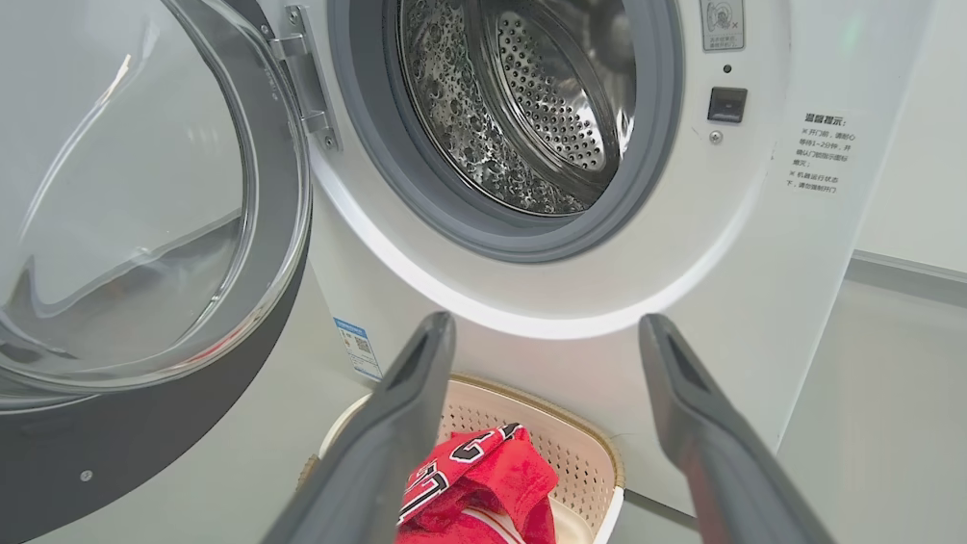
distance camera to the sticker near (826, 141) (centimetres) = 26
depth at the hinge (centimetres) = 43
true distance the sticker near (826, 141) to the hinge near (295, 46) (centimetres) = 43
